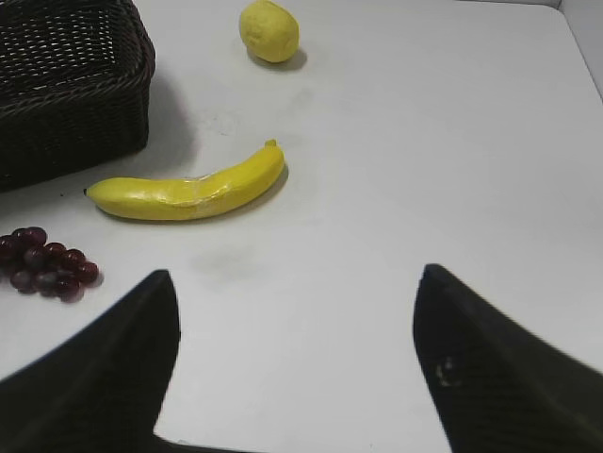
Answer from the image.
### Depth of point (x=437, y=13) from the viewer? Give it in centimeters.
Maybe 56.3 cm.

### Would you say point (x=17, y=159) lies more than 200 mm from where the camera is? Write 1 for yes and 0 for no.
1

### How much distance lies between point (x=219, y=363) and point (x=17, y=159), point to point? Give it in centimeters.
It's about 23.6 cm.

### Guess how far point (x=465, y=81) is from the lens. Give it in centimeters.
That's 48.3 cm.

